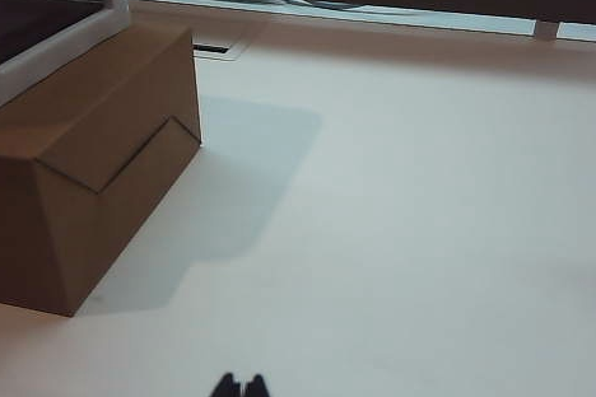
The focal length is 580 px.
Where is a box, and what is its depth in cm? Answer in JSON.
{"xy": [51, 190], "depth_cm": 25.2}
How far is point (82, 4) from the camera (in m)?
0.336
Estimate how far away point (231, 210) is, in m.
0.358
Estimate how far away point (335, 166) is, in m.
0.403
